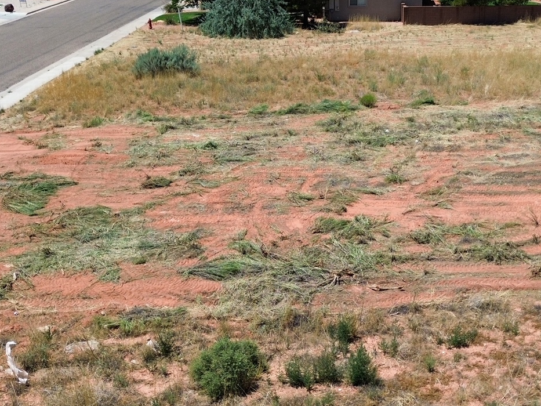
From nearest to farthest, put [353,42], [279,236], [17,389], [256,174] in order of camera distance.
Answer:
[17,389], [279,236], [256,174], [353,42]

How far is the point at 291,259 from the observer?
15122 mm

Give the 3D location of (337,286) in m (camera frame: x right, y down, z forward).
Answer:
(1.29, 1.60, 14.13)

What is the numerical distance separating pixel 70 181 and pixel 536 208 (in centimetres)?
1204

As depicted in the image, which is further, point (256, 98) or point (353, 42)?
point (353, 42)

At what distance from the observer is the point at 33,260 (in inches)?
633

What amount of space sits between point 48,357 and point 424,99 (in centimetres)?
1861

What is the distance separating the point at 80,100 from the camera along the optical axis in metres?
29.4

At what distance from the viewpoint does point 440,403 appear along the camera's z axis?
10.3 meters

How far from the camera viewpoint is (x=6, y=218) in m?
18.5

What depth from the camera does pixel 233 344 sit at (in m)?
11.6

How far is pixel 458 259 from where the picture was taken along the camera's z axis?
48.6ft

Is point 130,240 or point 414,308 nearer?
point 414,308

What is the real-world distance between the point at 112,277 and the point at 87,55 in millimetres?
28538

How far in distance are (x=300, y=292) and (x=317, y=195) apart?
485cm

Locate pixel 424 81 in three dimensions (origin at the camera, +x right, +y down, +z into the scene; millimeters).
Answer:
(6284, -4968, 30260)

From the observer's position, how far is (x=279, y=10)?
48269 mm

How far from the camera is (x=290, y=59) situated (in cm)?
3673

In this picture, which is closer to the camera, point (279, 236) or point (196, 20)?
point (279, 236)

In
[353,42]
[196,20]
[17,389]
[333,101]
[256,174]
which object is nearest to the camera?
[17,389]

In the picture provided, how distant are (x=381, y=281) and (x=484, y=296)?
2017 millimetres

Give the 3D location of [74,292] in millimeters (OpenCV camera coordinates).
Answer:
(-3681, 1710, 14739)

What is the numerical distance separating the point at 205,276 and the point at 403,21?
39.6 meters
